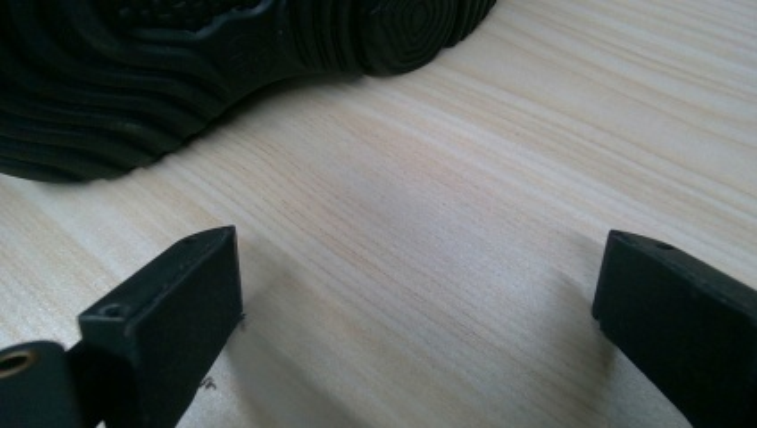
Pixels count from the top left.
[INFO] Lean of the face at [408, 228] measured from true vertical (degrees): 90
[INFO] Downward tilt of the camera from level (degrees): 64
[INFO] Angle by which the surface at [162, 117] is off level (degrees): 87
